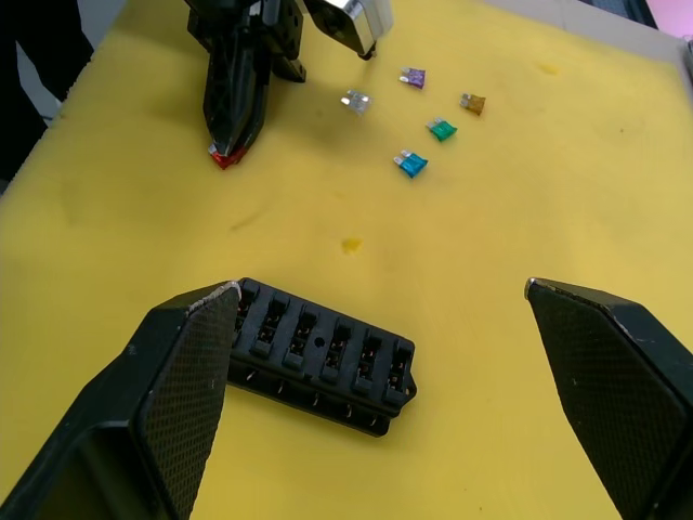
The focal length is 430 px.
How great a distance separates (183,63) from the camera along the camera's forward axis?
274 millimetres

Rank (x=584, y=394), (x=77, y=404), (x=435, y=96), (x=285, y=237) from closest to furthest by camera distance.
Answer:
(x=77, y=404)
(x=584, y=394)
(x=285, y=237)
(x=435, y=96)

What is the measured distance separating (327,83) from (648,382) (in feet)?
0.928

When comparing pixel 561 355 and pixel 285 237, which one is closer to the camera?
pixel 561 355

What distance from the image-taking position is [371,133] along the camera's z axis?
0.287 metres

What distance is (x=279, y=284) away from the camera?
22.2 cm

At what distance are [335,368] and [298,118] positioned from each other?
0.557 feet

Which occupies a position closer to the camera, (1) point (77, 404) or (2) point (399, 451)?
(1) point (77, 404)

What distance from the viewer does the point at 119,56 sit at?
10.47 inches

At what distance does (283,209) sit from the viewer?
243mm

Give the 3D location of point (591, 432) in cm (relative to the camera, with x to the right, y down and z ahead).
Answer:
(4.7, 3.3, 7.8)

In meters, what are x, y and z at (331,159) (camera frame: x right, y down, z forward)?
(-0.009, -0.063, 0.268)

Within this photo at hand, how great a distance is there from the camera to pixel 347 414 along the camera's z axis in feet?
0.629

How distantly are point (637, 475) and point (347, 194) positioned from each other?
21.1 centimetres

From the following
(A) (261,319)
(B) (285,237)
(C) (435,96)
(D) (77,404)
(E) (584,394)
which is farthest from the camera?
(C) (435,96)

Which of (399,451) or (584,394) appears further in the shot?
(399,451)

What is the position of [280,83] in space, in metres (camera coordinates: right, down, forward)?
(-0.044, -0.120, 0.288)

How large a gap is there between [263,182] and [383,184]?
0.076m

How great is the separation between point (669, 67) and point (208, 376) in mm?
574

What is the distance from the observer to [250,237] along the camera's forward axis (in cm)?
23.0

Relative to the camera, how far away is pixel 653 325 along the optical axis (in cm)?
7.0

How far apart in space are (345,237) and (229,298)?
152mm

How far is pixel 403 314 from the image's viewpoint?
0.750ft
